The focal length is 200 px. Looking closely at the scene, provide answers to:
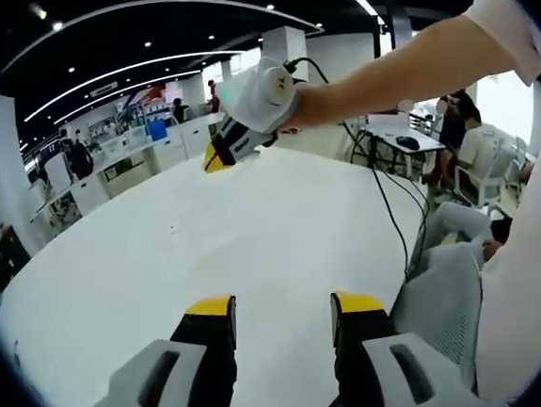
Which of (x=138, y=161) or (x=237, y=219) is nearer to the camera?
(x=237, y=219)

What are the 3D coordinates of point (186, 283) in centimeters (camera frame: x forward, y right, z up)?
(39.3, -18.9, -17.6)

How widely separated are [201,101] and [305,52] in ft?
12.575

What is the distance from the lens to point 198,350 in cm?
5.5

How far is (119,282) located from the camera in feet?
1.271

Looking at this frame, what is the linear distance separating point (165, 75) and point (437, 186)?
7.685 meters

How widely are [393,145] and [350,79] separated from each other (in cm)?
54.3

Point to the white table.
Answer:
(210,240)

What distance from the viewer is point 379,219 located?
49.4 cm

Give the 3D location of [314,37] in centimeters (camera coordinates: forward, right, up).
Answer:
(373.8, 107.3, 431.0)

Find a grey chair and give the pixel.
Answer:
[443, 292]

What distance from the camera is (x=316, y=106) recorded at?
0.713ft

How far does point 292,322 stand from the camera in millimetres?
302

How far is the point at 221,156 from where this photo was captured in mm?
275

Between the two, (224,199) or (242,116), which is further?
(224,199)

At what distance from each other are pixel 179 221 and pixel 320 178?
0.526 meters

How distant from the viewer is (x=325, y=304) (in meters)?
0.322

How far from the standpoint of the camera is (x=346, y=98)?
0.207m
